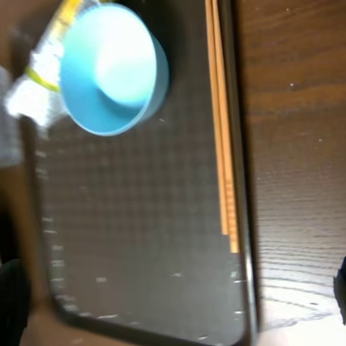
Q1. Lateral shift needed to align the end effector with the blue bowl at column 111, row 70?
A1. Left: 7.5 cm

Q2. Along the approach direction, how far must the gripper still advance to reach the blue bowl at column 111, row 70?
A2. 28.6 cm

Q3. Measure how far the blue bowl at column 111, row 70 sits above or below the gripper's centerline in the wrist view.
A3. Up: 3.0 cm

